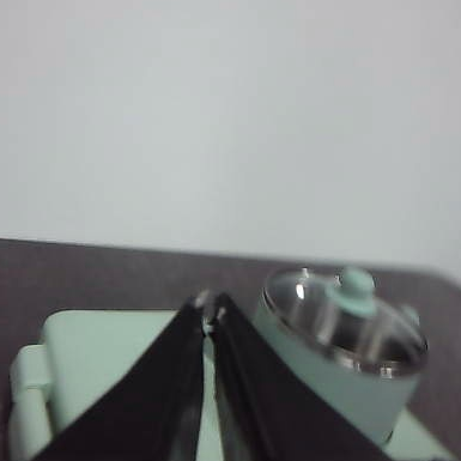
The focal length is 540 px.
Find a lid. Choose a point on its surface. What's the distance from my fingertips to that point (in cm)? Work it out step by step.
Where the fingertips would meet: at (213, 313), depth ≈ 12.3 cm
Lid: at (334, 313), depth ≈ 50.2 cm
Ahead = object depth - fingertip depth = 50.2 - 12.3 = 37.9 cm
Right of the fingertips ≈ 11.4 cm
Down from the fingertips ≈ 9.1 cm
Distance = sqrt(ahead^2 + right^2 + down^2) = sqrt(37.9^2 + 11.4^2 + 9.1^2) = 40.6 cm
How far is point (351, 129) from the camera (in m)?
0.967
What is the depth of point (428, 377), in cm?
72.3
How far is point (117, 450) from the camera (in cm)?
6.9
